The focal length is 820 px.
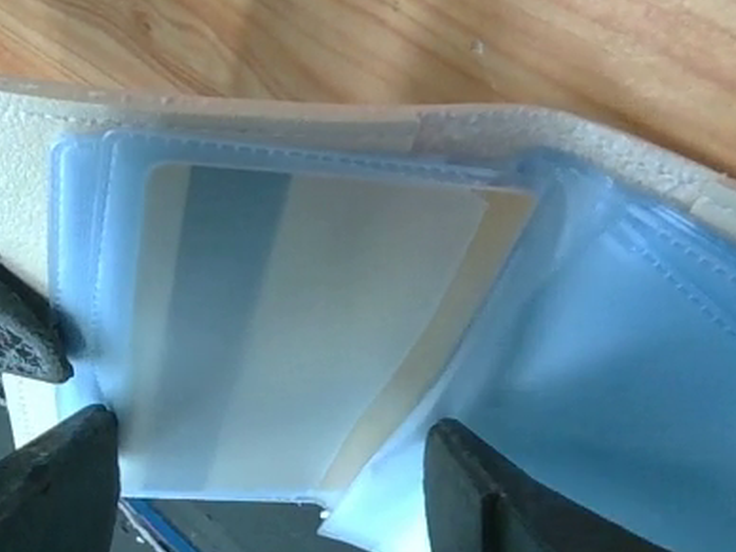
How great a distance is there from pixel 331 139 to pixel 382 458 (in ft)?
0.237

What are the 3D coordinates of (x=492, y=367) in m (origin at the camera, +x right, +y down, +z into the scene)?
(0.020, 0.015, 0.137)

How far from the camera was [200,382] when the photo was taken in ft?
0.441

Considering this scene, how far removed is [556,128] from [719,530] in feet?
0.210

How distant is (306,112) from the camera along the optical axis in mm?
105

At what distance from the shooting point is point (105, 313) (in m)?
0.123

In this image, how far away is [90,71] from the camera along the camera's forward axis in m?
0.192

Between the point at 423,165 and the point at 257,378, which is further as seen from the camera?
the point at 257,378

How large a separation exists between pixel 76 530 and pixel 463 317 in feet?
0.218

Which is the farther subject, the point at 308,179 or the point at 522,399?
the point at 522,399

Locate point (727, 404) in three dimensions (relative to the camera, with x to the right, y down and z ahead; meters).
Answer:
(0.050, 0.018, 0.117)

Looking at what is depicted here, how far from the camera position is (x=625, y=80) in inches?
4.69

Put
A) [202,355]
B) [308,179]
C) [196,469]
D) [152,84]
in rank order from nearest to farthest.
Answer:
[308,179], [202,355], [196,469], [152,84]

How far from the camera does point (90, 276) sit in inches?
4.64

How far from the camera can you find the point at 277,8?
0.152m

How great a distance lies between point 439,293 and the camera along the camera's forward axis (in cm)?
12.7

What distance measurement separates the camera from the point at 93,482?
10.8cm

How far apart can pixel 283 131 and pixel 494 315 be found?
4.8 cm

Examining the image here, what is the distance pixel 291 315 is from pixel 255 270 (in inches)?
0.45

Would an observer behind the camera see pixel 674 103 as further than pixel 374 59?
No

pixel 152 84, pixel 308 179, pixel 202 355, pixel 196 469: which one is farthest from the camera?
pixel 152 84

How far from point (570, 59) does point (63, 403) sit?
3.90 inches

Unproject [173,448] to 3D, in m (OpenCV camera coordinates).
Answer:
(-0.036, 0.032, 0.146)
